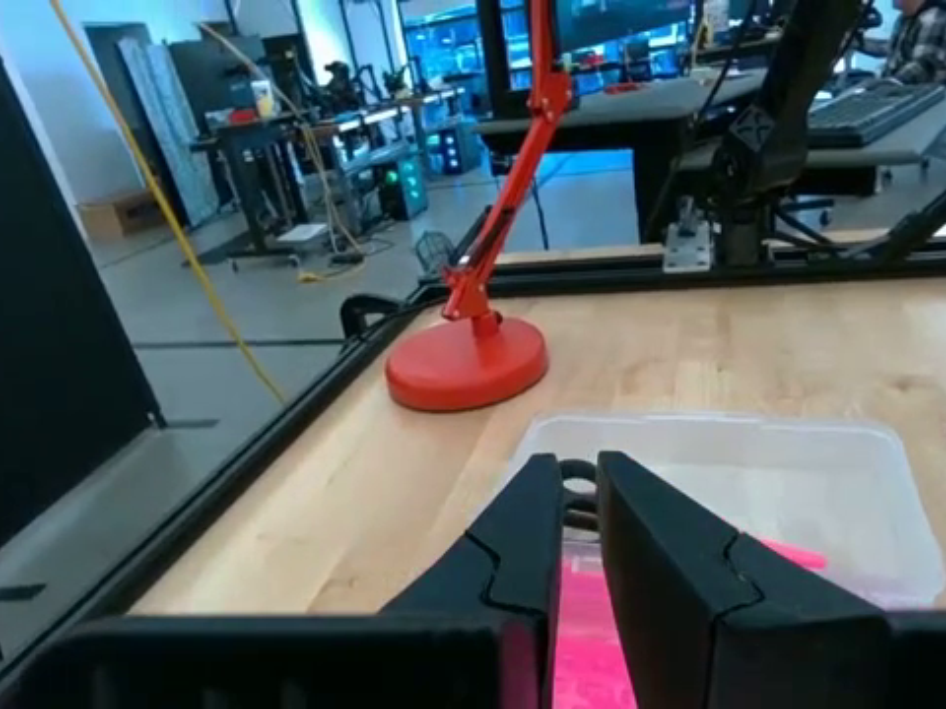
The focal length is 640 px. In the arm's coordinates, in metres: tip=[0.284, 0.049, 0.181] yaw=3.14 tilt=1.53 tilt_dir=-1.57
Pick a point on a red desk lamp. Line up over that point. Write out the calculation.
Red desk lamp: at (466, 369)
Going straight down, the gripper lands: below the image
Offset right in the image ≈ -0.073 m
Offset up in the image ≈ 0.412 m
Image right, in the arm's axes = (cos(yaw), sin(yaw)) = (cos(3.14), sin(3.14)) = (-1.000, 0.002)
Image up, in the arm's axes = (-sin(yaw), cos(yaw)) = (-0.002, -1.000)
Move = offset right × image right + offset up × image up = -0.073 × (-1.000, 0.002) + 0.412 × (-0.002, -1.000) = (0.072, -0.412) m
Goal = tip + move = (0.284, 0.049) + (0.072, -0.412) = (0.356, -0.363) m
Distance to move = √(0.072² + (-0.412)²) = 0.418 m
Lined up before the move (within 0.02 m)? 0.418 ≥ 0.02, so no
